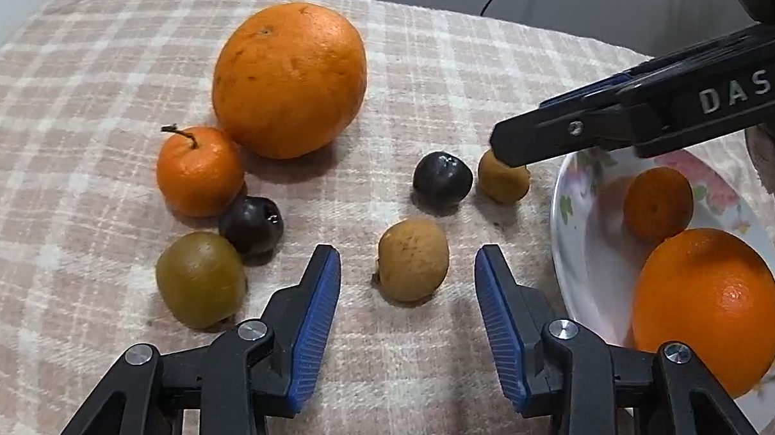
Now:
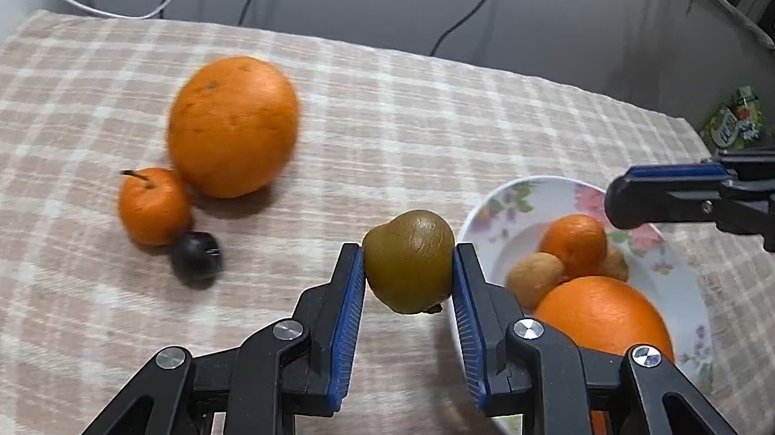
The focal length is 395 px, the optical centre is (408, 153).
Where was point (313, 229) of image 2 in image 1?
[385, 191]
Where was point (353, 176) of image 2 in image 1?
[423, 134]
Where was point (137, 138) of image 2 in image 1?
[176, 103]
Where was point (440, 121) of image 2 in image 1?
[505, 78]
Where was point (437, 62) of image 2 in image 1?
[491, 21]
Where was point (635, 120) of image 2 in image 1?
hidden
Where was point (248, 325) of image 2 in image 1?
hidden
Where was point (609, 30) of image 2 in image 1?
out of view
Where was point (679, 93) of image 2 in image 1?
hidden
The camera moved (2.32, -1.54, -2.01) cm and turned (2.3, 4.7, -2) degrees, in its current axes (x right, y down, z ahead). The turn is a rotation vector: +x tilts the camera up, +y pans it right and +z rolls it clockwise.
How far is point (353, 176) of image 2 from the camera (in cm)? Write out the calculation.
Same point in image 1: (423, 134)
Lens distortion: small
With the camera's turn undone = (423, 134) rotated by (-2.3, -4.7, 2) degrees = (391, 150)
Parallax in x = 391 − 353 = 38 px
Pixels from centre = 391 − 408 = -17 px
Depth = (focal length × move right − pixels from centre × move ahead) / parallax = (395 × 2.32 − (-17) × (-2.01)) / 38 = (916.4 − 34.17) / 38 = 882.23 / 38 = 23.2 cm
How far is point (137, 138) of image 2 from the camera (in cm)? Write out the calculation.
Same point in image 1: (176, 103)
Lens distortion: too large to triangulate
Depth by eye ≈ 19.3 cm
